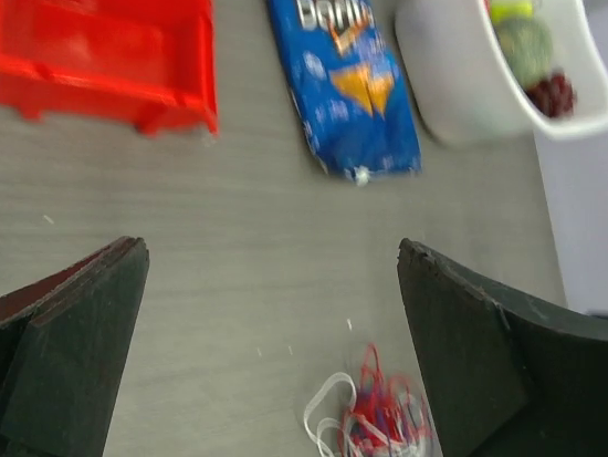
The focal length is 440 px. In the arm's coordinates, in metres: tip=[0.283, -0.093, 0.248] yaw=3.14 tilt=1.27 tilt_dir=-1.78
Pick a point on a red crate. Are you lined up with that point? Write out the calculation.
Red crate: pixel (96, 19)
Where the gripper would land if lowered vertically: (105, 300)
Gap right in the image ≈ -0.040 m
Gap up in the image ≈ 0.235 m
Image right, in the arm's axes = (cos(yaw), sin(yaw)) = (cos(3.14), sin(3.14)) = (-1.000, 0.002)
Image up, in the arm's axes = (-sin(yaw), cos(yaw)) = (-0.002, -1.000)
Move = gap right * image right + gap up * image up = -0.040 * (-1.000, 0.002) + 0.235 * (-0.002, -1.000) = (0.040, -0.235) m
Goal = tip + move = (0.283, -0.093) + (0.040, -0.235) = (0.323, -0.328) m
Distance to move = sqrt(0.040^2 + (-0.235)^2) = 0.238 m
Lined up (within 0.02 m)? 0.238 >= 0.02, so no
